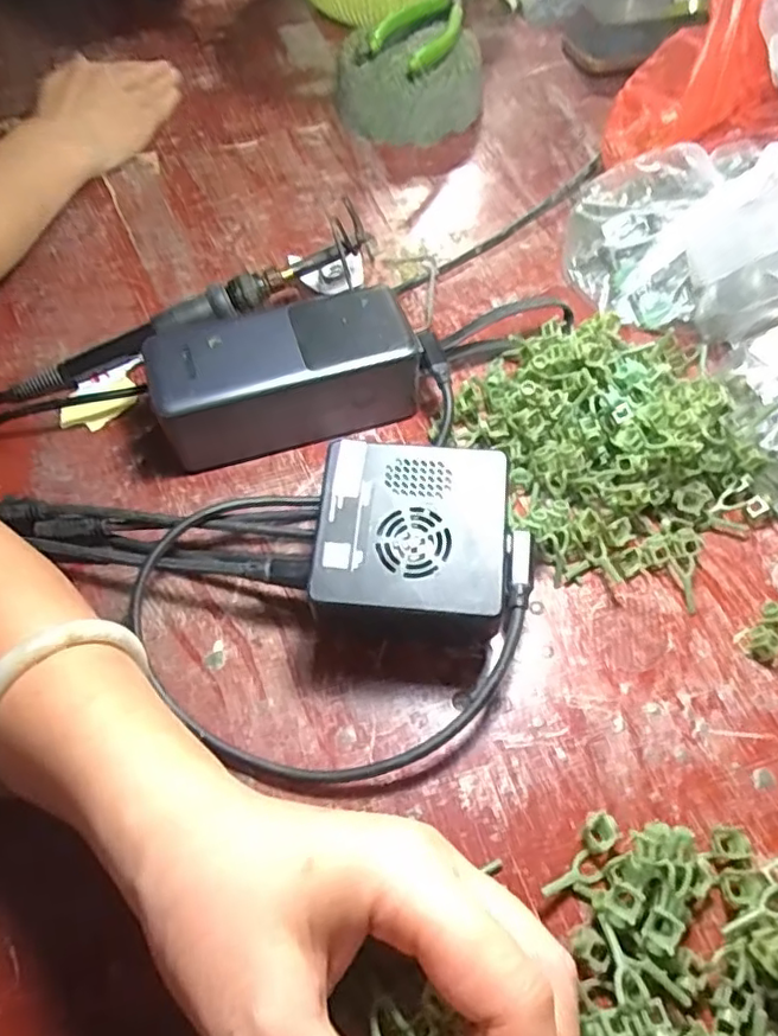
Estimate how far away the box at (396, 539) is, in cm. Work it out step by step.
Edges: (314, 543), (508, 543)
True size ~ 8.3 cm
Size in the image = 508 - 314 = 194 px
Focal length ~ 680 px
Distance = focal length * true size / size in the image = 680 * 8.3 / 194 = 29.1 cm
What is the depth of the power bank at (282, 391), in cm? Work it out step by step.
Edges: (150, 405), (416, 338)
True size ~ 14.0 cm
Size in the image = sqrt((416 - 150)**2 + (405 - 338)**2) = 274 px
Distance = focal length * true size / size in the image = 680 * 14.0 / 274 = 34.7 cm
